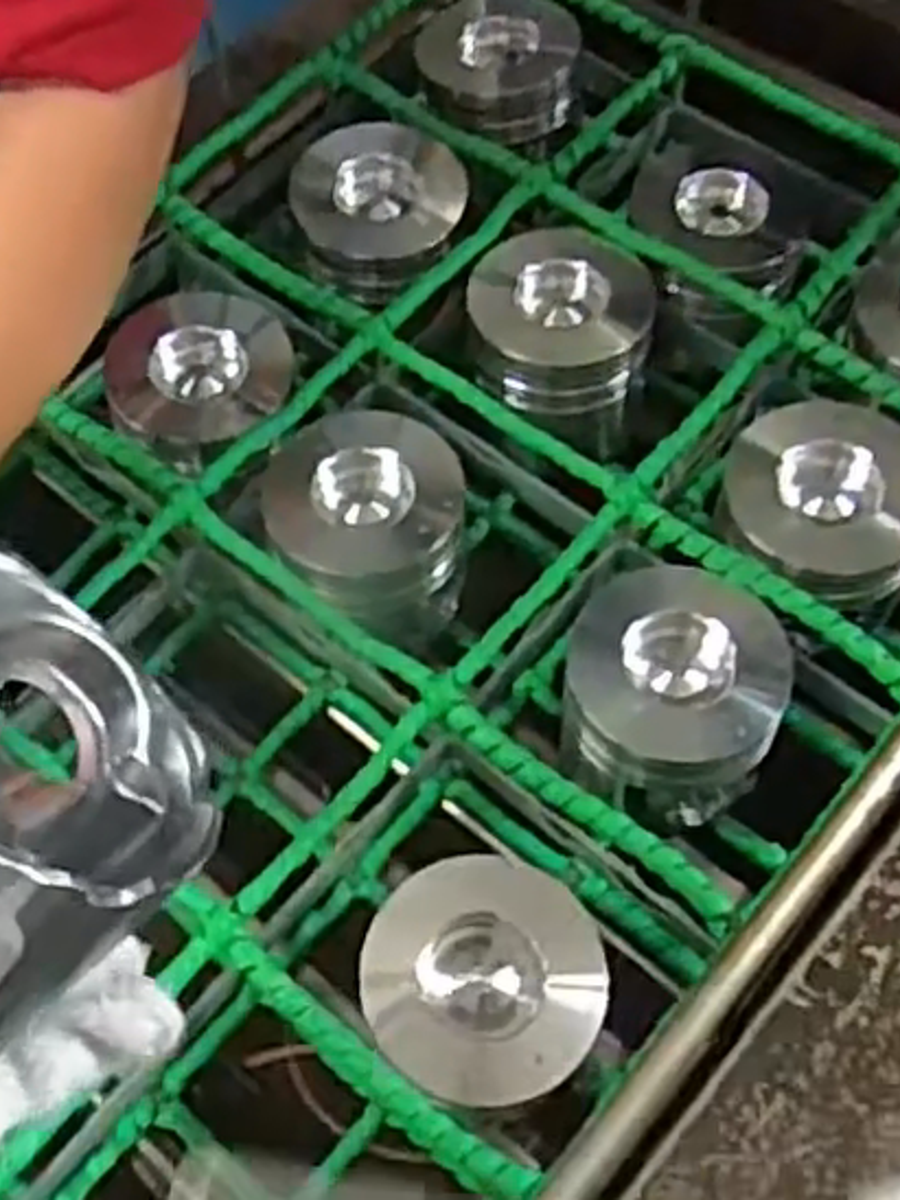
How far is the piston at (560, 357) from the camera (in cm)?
70.6
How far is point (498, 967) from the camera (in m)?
0.524
